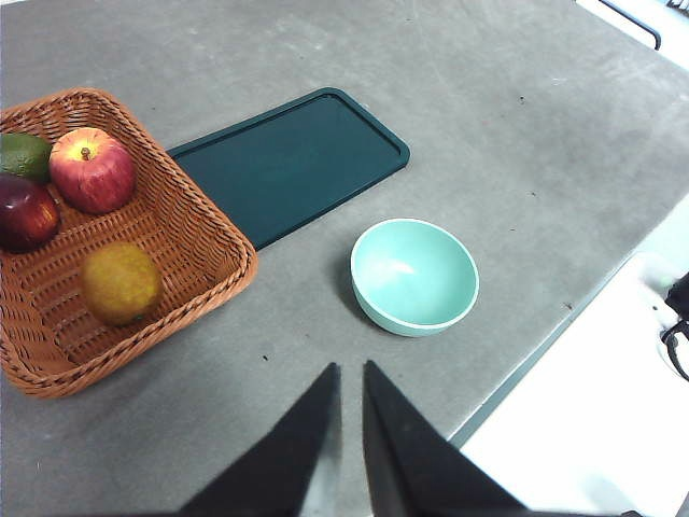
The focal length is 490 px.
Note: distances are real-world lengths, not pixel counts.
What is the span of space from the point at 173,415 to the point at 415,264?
26.9cm

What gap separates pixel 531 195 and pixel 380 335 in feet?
0.95

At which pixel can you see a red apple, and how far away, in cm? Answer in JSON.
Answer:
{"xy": [93, 169], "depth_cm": 42.7}

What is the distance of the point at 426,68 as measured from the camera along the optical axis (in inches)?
28.96

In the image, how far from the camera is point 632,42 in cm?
89.6

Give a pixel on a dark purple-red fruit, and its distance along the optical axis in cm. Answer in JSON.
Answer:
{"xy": [27, 213], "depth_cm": 40.9}

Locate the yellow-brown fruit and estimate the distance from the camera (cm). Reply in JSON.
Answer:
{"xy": [121, 283], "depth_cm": 38.8}

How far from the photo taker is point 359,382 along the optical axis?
433mm

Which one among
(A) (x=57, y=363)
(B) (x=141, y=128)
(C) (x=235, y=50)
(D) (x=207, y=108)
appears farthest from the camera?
(C) (x=235, y=50)

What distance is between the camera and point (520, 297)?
0.52m

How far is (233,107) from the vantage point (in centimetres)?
61.5

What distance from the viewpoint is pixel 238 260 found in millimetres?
415

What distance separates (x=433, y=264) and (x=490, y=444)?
178 millimetres

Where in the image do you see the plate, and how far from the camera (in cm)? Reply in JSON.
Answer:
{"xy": [290, 161], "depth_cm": 57.3}

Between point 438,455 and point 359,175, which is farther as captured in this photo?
point 359,175

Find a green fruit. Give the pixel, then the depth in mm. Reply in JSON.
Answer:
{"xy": [25, 156], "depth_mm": 440}

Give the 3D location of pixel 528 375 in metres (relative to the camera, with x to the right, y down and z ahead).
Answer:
(0.167, 0.111, 0.467)

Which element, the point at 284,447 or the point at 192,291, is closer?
the point at 284,447

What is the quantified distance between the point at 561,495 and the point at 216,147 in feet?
1.61

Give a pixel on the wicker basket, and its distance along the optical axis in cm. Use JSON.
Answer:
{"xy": [204, 231], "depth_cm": 44.0}

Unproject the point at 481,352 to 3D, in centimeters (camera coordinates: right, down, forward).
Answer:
(12.4, 9.0, 47.1)

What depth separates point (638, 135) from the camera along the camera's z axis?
2.384 feet

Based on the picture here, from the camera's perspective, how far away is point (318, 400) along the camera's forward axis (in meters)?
0.10
